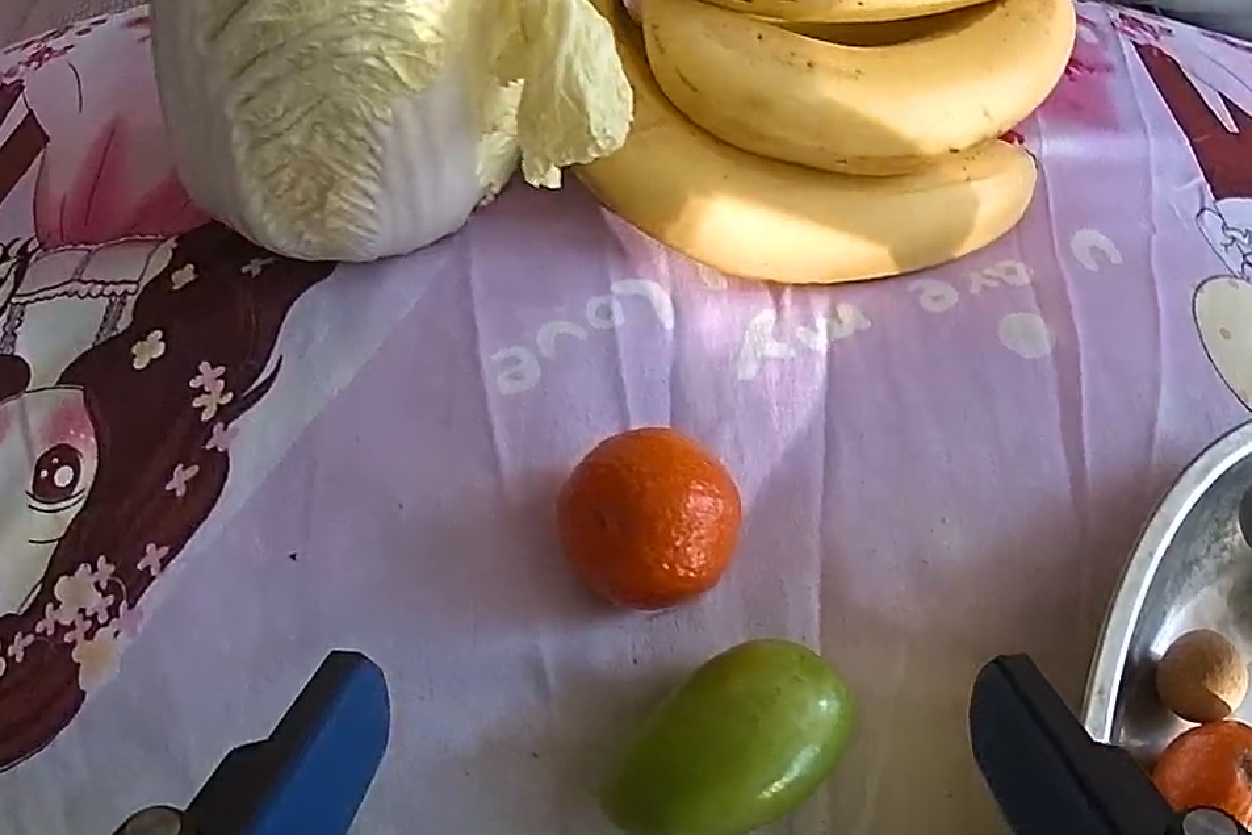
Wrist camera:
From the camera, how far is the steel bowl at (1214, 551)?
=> 7.6 in
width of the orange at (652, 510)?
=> 1.5 in
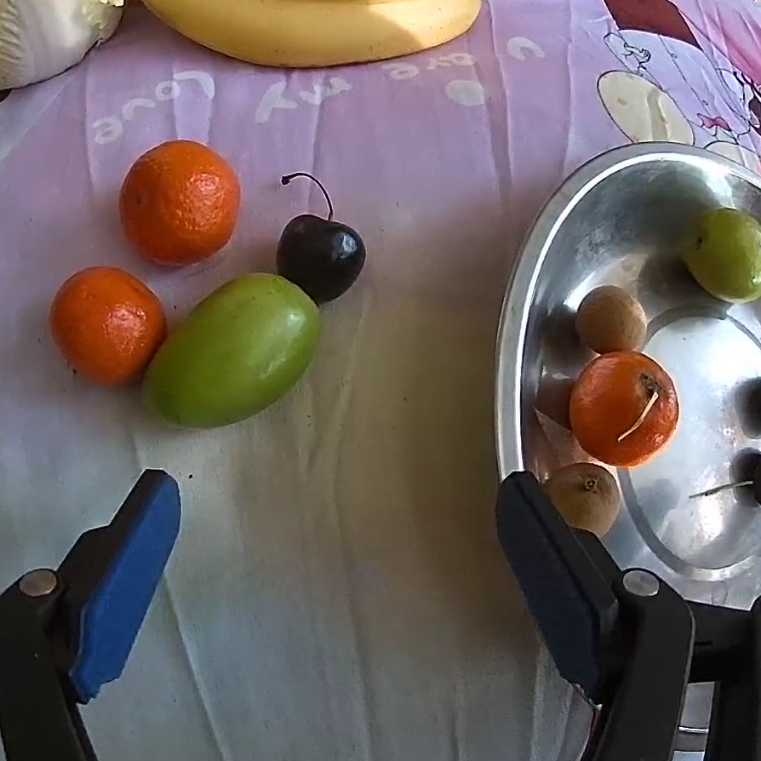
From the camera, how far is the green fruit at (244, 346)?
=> 5.4 in
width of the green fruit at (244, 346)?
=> 1.3 in
